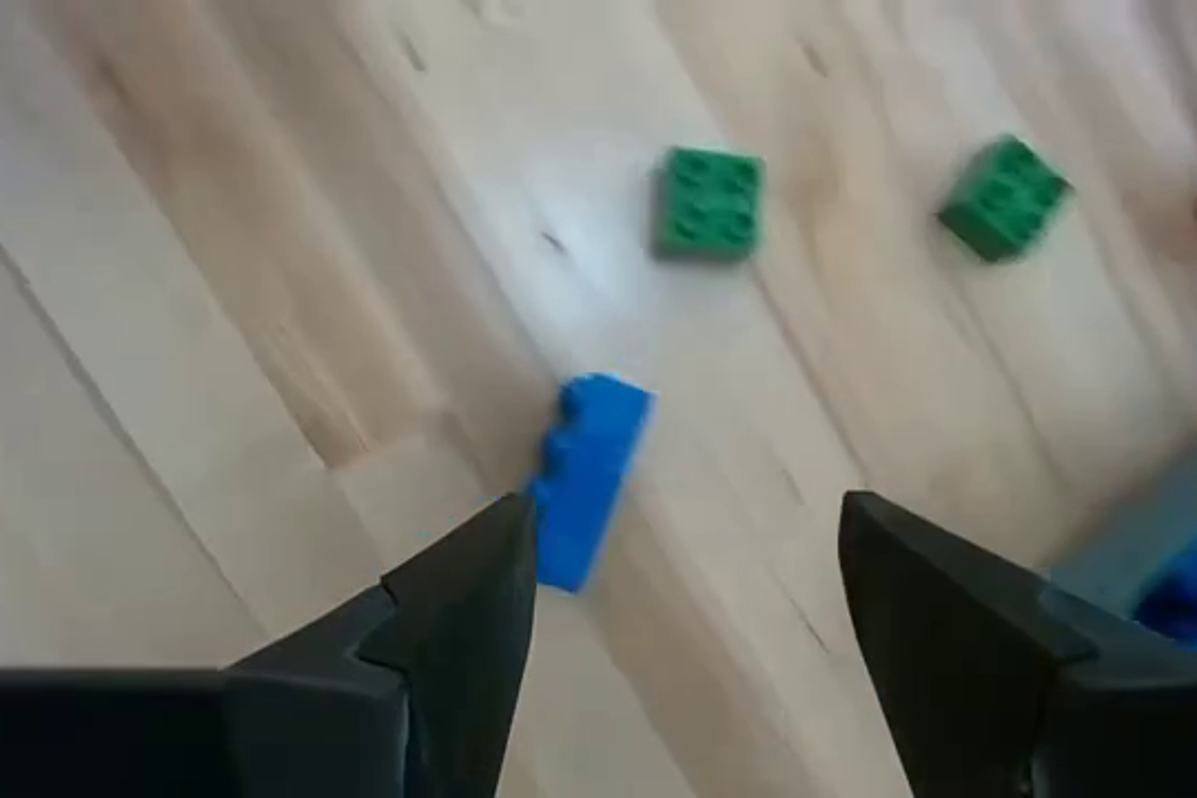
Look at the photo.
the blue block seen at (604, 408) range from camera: 21.7 cm.
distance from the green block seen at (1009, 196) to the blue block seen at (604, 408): 16.6 cm.
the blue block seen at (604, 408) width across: 2.4 cm.
